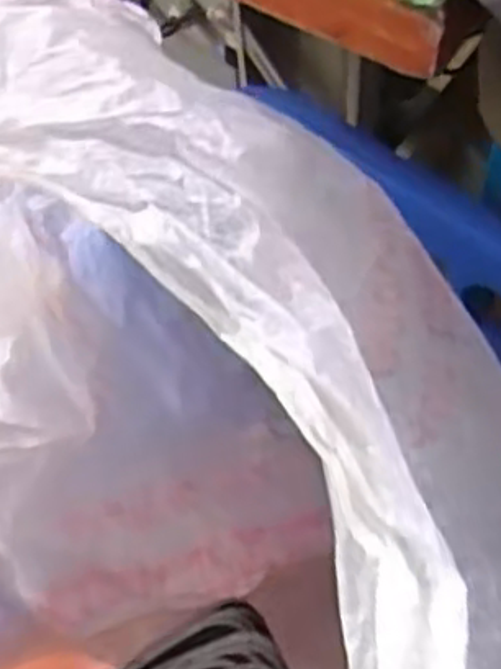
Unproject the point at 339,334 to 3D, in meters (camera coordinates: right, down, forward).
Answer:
(0.031, 0.000, 0.344)

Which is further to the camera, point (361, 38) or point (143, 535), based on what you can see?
point (143, 535)

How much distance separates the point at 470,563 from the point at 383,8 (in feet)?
0.71

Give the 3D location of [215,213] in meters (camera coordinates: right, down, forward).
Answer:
(-0.012, -0.042, 0.345)

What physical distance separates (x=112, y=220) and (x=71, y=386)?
0.10m

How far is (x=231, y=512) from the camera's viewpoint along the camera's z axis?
51.6 cm

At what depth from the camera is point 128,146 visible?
344 millimetres

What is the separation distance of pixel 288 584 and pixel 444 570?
29.7cm

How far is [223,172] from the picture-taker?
1.135ft

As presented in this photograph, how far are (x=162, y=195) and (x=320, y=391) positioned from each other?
3.43 inches

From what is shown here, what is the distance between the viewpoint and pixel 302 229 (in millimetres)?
381

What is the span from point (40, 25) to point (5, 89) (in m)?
0.03

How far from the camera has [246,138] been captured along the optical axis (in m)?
0.35

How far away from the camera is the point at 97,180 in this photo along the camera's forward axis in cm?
34.1

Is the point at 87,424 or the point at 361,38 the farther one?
the point at 87,424

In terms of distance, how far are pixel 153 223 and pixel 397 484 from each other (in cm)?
11.9

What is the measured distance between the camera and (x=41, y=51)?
13.89 inches

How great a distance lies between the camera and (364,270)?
15.44 inches

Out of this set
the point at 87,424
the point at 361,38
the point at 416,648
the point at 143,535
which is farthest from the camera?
the point at 143,535

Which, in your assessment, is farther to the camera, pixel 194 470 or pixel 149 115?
pixel 194 470

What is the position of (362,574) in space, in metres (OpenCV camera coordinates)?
(0.039, 0.082, 0.349)

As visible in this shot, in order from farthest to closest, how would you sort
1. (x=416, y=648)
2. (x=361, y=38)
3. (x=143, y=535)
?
(x=143, y=535), (x=361, y=38), (x=416, y=648)

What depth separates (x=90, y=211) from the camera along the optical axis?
1.096 feet
